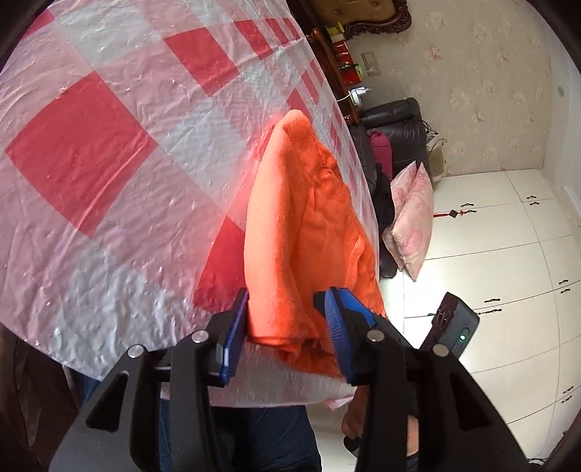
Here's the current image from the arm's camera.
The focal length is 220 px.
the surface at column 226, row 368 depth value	6.7 cm
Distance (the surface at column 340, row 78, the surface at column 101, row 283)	116.9 cm
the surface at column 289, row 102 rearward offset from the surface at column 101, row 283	16.0 cm
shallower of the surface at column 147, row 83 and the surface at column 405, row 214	the surface at column 147, row 83
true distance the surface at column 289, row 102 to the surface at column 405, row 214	103.7 cm
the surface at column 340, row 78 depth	86.0 cm
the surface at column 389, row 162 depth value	113.2 cm
